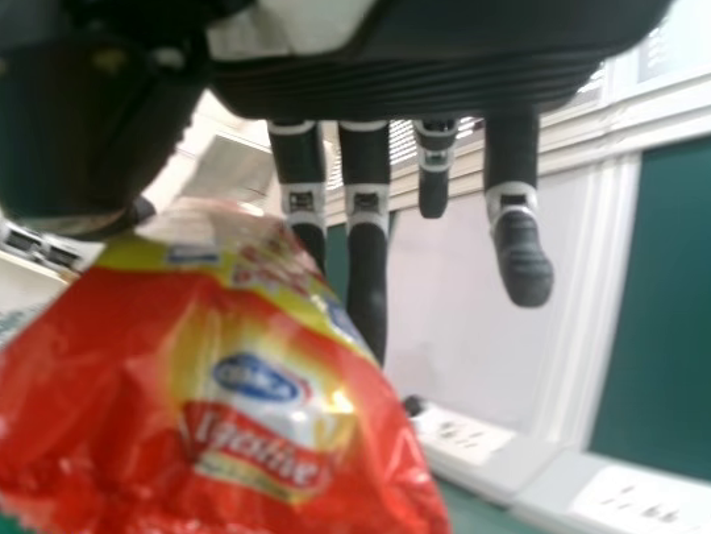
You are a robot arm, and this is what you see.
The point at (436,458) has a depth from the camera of 74.9 cm.
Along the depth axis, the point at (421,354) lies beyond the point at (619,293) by 37.8 cm.
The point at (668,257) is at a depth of 58.5 cm.
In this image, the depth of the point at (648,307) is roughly 59.9 cm.
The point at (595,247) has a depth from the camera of 70.2 cm.
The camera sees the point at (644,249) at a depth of 62.2 cm.
